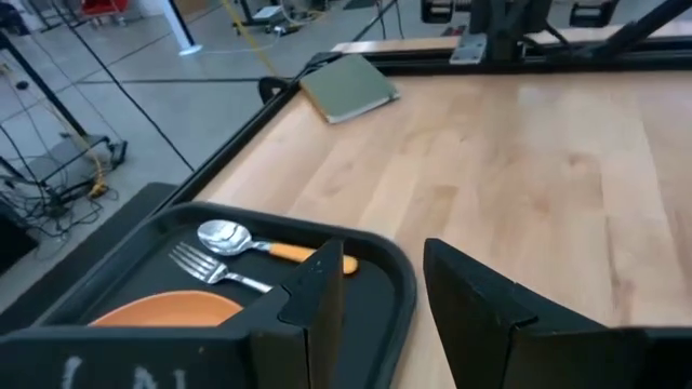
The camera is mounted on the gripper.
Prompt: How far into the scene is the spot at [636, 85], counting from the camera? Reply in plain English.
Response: From the viewpoint of this photo, the spot at [636, 85] is 47.5 centimeters away.

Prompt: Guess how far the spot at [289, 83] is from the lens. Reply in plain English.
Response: The camera is separated from the spot at [289, 83] by 67.7 centimeters.

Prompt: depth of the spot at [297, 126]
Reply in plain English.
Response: The range from the camera to the spot at [297, 126] is 59.6 centimeters.

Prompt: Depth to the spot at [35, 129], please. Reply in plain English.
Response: The distance between the lens and the spot at [35, 129] is 277.5 centimeters.

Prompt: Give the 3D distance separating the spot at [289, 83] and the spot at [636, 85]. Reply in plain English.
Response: The spot at [289, 83] and the spot at [636, 85] sit about 55.3 centimeters from each other.

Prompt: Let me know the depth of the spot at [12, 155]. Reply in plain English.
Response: The spot at [12, 155] has a depth from the camera of 249.5 centimeters.

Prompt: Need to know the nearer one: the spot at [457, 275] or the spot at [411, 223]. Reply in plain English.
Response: Between the spot at [457, 275] and the spot at [411, 223], the lens is nearest to the spot at [457, 275].

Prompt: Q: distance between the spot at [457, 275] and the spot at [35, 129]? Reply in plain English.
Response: The distance separating the spot at [457, 275] and the spot at [35, 129] is roughly 374.9 centimeters.

